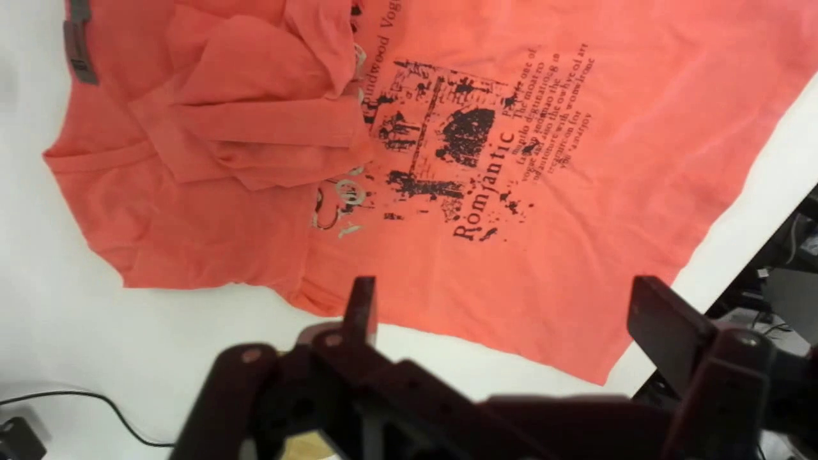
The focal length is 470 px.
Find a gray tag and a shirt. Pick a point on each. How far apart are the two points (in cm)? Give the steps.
Gray tag: pixel (80, 51), depth: about 34.0 cm
Shirt: pixel (415, 249), depth: about 42.4 cm
Difference in the image plane: about 28.5 cm
Depth difference = 42.4 - 34.0 = 8.4 cm
Straight-line distance = sqrt(difference in the image plane^2 + depth difference^2) = sqrt(28.5^2 + 8.4^2) = 29.7 cm
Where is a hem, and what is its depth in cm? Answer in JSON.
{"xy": [677, 243], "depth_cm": 42.1}
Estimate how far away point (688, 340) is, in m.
0.126
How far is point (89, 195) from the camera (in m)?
0.394
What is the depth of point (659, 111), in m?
0.367
